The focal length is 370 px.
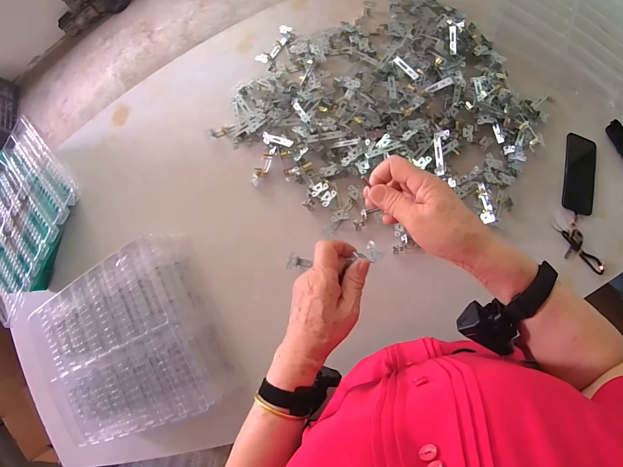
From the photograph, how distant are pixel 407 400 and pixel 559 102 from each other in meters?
0.704

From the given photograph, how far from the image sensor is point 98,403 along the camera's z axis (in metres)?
0.639

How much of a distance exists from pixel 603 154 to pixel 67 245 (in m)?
1.339

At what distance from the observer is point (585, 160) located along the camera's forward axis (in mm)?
601

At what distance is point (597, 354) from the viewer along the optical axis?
27.2 centimetres

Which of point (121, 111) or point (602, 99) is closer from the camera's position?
point (602, 99)

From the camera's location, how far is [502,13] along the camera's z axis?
604mm

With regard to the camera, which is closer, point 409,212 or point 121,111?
point 409,212

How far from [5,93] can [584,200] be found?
127.44 inches

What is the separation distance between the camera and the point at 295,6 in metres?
0.763

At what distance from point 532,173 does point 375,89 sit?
0.359m

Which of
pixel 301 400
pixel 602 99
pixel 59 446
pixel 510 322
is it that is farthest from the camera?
pixel 59 446

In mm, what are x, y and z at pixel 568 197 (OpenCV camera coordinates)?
(519, -79, 606)

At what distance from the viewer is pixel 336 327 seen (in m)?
0.374

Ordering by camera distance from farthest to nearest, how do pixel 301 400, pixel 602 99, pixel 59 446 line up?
pixel 59 446 → pixel 602 99 → pixel 301 400

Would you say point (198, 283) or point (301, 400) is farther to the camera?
point (198, 283)

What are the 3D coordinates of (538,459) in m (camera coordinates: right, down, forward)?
(0.136, 0.130, 0.154)

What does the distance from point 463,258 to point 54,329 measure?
2.746 feet

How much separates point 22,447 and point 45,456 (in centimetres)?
17.3

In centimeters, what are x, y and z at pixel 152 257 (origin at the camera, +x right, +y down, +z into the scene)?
(-28.9, 4.2, 62.5)

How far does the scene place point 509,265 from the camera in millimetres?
299

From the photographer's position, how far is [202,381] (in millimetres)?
588

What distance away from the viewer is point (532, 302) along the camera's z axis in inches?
11.84
